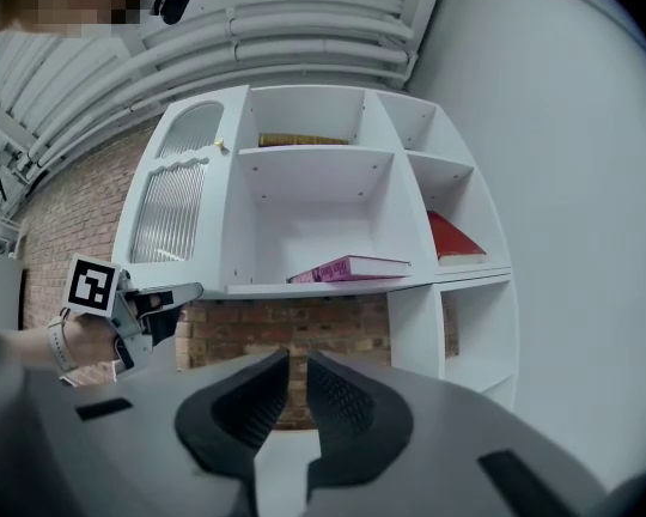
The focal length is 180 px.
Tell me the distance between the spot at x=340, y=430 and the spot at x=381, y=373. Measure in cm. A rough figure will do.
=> 4 cm
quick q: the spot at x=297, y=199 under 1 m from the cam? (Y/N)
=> Y
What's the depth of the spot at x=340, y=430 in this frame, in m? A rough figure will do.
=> 0.07 m
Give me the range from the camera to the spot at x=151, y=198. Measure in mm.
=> 305 mm
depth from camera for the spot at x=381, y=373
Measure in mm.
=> 75 mm
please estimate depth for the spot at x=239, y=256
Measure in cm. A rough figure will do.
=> 39 cm
